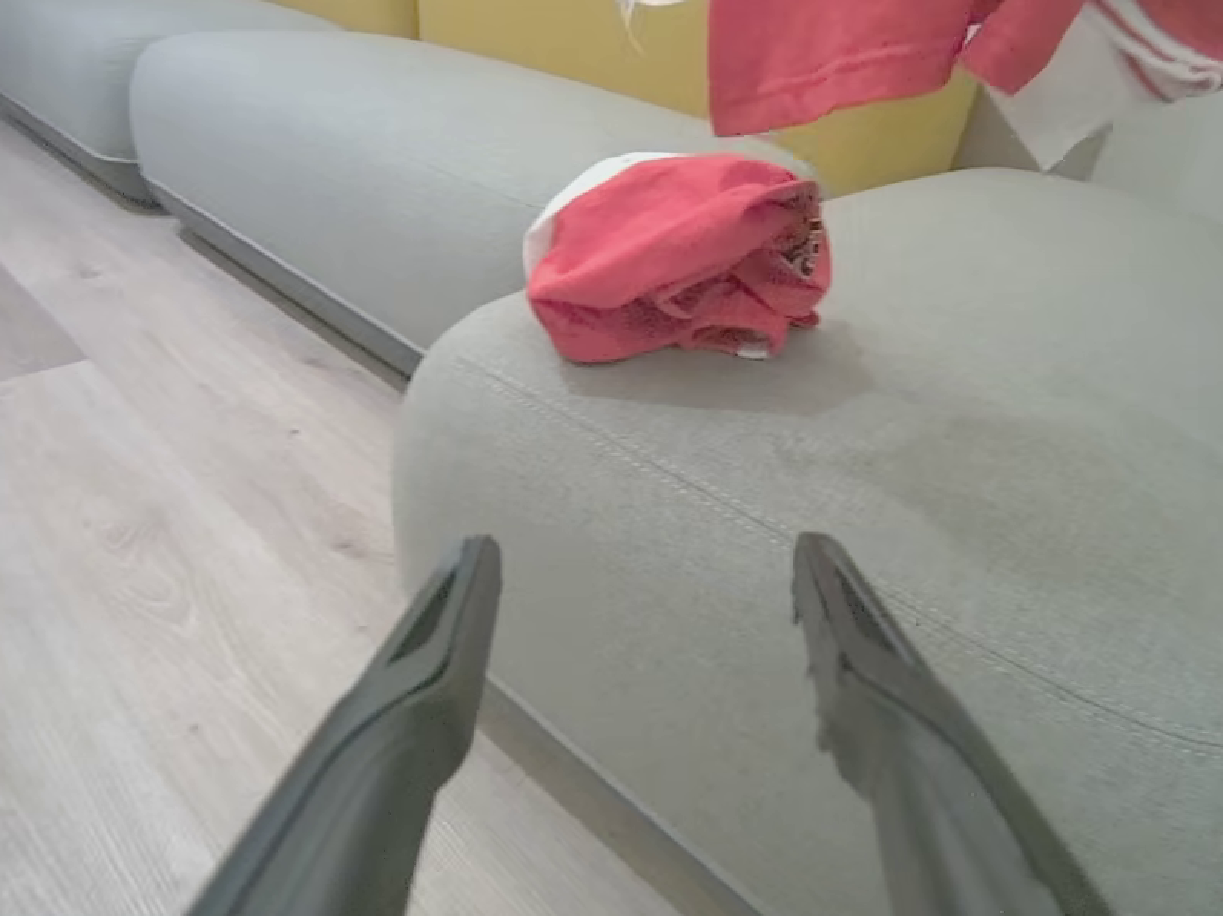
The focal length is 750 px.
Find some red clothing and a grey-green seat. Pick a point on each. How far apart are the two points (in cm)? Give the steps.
Red clothing: pixel (679, 252), depth ≈ 38.8 cm
Grey-green seat: pixel (1039, 447), depth ≈ 40.7 cm
Difference in the image plane ≈ 22.2 cm
Depth difference = 40.7 - 38.8 = 1.9 cm
Distance = sqrt(difference in the image plane^2 + depth difference^2) = sqrt(22.2^2 + 1.9^2) = 22.3 cm
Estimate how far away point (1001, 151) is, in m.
1.20
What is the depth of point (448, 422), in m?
0.49
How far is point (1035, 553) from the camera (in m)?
0.35
